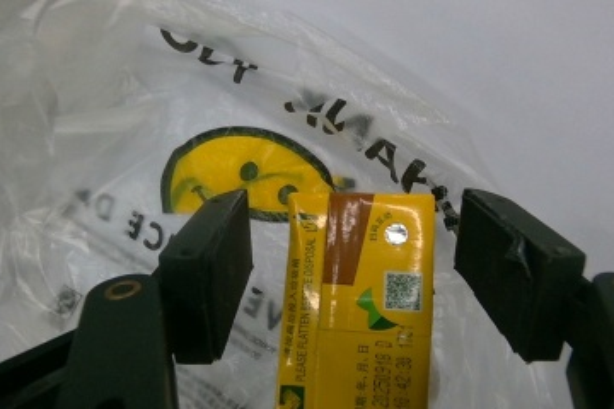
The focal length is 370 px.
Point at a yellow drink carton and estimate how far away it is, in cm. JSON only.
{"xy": [357, 333], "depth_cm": 9.6}
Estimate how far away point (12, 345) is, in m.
0.203
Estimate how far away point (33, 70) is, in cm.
17.1
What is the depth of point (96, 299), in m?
0.064
